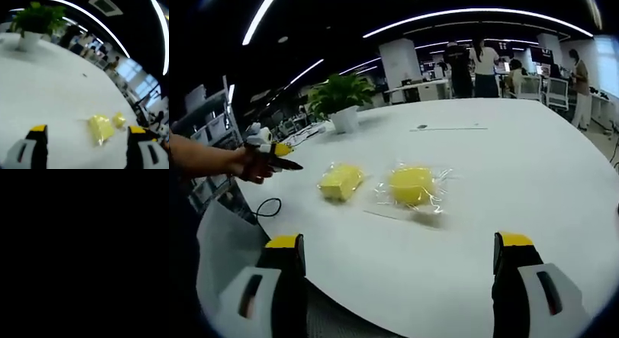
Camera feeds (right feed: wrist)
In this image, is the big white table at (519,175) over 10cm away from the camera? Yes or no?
Yes.
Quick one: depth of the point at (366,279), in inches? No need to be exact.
7in, roughly.
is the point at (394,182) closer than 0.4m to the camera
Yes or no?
Yes.
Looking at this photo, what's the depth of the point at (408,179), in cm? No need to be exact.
Estimated at 28cm.
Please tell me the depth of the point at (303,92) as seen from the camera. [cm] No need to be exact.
About 487cm from the camera.
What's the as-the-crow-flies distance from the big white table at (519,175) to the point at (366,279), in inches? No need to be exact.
About 13in apart.
